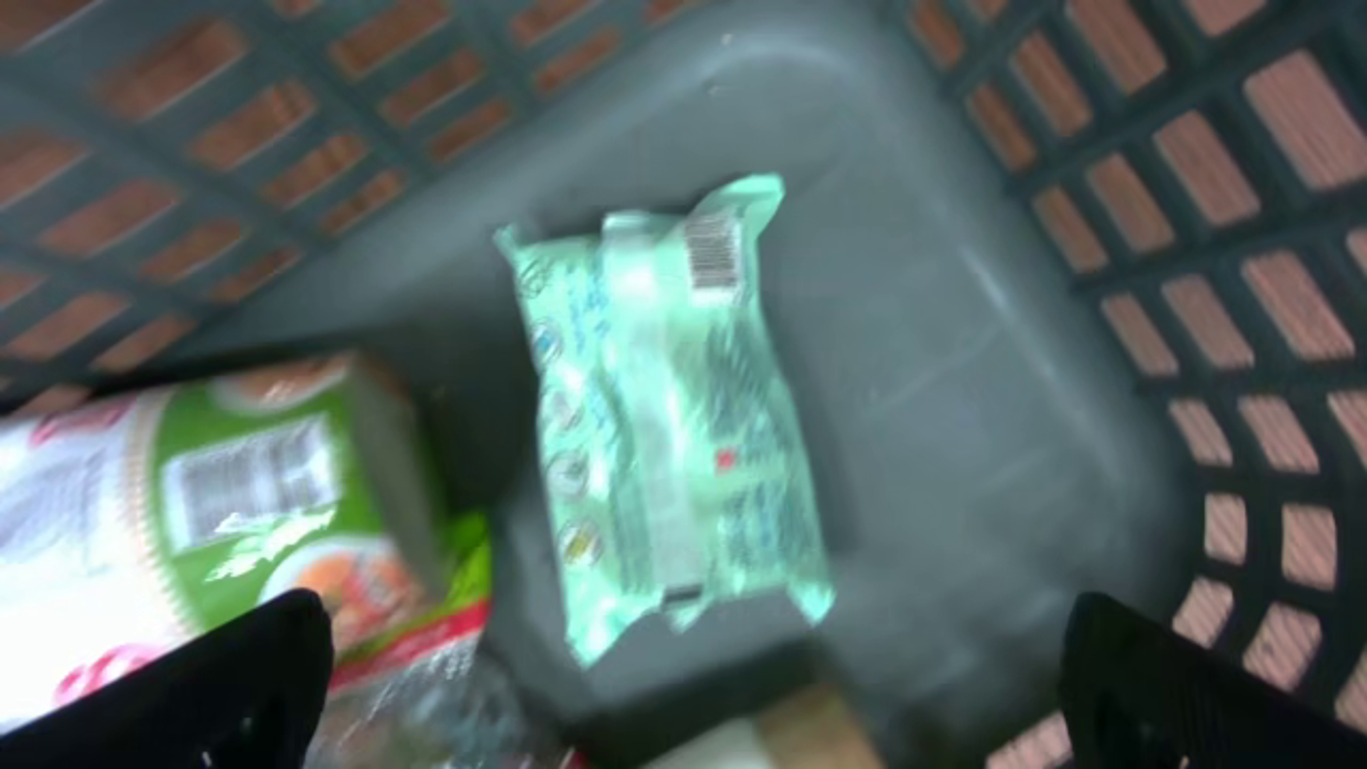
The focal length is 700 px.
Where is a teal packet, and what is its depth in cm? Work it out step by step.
Pixel: (686, 526)
Edges: (639, 212), (709, 603)
Size in the image = sqrt((709 - 639)^2 + (603 - 212)^2) = 397 px
Actual size ≈ 11.1 cm
Depth = focal length * actual size / size in the image = 700 * 11.1 / 397 = 19.6 cm
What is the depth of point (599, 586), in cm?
18.5
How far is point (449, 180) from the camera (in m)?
0.207
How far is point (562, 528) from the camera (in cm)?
18.5
